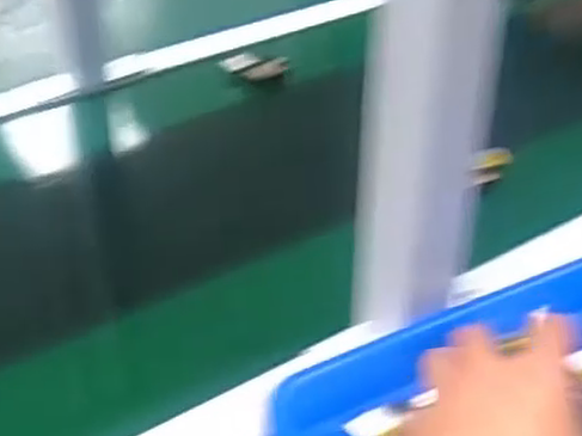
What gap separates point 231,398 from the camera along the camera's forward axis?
477mm

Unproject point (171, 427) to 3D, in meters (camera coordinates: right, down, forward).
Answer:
(-0.064, 0.112, 0.467)

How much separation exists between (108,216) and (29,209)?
0.078 metres

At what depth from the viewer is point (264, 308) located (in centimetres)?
61.6

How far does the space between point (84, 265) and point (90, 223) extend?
4.7cm

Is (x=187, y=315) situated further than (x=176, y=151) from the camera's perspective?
No

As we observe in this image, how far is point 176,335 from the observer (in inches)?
23.12

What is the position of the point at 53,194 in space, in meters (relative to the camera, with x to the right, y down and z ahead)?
(-0.237, -0.024, 0.868)

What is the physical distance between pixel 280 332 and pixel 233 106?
303mm

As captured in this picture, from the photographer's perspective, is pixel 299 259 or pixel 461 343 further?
pixel 299 259

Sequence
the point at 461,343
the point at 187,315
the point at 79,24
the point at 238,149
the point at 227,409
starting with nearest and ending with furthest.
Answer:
the point at 461,343 < the point at 227,409 < the point at 187,315 < the point at 79,24 < the point at 238,149

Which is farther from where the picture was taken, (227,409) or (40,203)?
(40,203)

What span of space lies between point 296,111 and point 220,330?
0.308 metres

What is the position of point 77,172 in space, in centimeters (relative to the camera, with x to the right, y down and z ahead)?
(-21.1, -4.5, 86.4)

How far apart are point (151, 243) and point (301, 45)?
0.251 m

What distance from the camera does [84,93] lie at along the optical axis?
32.32 inches

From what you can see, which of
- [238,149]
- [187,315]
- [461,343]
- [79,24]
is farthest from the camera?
[238,149]

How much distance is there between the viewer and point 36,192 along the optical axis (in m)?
0.865

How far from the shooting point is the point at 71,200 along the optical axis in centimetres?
87.2

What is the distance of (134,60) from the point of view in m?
0.826

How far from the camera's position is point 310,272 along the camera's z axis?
2.058ft

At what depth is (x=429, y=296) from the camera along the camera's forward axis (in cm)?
50.0

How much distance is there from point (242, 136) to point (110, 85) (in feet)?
0.442
